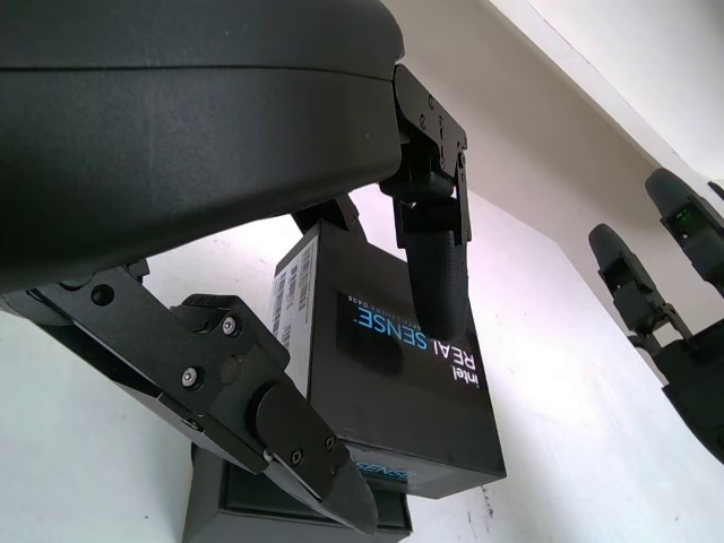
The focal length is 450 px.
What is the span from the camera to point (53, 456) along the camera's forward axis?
0.152 m

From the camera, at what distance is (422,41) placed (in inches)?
19.30

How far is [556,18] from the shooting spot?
54.3cm

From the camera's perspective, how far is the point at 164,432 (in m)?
0.177

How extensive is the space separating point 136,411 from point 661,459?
1.757 ft

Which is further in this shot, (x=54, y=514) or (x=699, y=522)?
(x=699, y=522)

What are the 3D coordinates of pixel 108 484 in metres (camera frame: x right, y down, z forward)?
(-0.090, 0.077, 0.156)

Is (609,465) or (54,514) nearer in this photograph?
(54,514)

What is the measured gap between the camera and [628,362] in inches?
24.38

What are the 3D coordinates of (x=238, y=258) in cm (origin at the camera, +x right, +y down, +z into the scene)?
(-7.1, -0.5, 25.5)

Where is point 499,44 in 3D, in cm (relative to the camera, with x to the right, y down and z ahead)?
(16.1, -26.0, 51.3)

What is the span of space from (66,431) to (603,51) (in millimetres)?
701

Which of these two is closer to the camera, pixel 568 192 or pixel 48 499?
pixel 48 499

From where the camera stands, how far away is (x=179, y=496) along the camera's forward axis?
0.167 metres

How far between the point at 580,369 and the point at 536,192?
0.307 meters

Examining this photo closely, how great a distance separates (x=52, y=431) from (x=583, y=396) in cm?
46.3

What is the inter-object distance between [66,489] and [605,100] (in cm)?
69.9

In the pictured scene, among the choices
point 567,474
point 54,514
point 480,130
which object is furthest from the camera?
point 480,130

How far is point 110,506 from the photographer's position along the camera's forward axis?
15.3 cm

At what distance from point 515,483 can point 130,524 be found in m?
0.247

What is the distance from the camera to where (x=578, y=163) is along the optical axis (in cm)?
67.6

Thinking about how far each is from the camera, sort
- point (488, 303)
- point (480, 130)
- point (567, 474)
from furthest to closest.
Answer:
1. point (480, 130)
2. point (488, 303)
3. point (567, 474)

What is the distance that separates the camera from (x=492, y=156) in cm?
62.5
